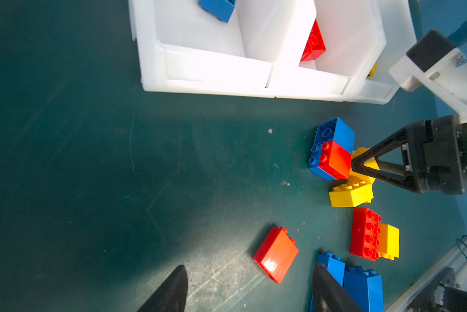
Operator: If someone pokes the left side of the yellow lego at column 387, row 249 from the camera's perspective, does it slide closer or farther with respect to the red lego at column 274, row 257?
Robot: farther
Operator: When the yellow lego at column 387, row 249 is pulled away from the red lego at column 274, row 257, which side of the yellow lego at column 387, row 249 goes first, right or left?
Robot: right
